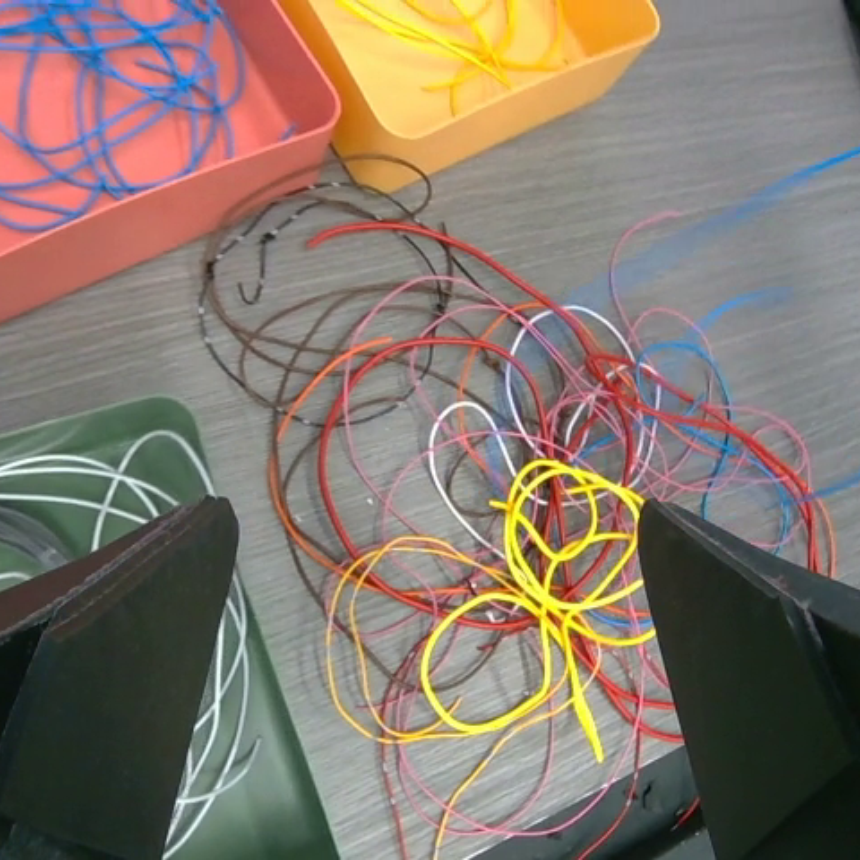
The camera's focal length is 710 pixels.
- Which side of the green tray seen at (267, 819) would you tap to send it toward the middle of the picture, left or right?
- left
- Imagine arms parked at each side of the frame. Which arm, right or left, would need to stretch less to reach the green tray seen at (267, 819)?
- left
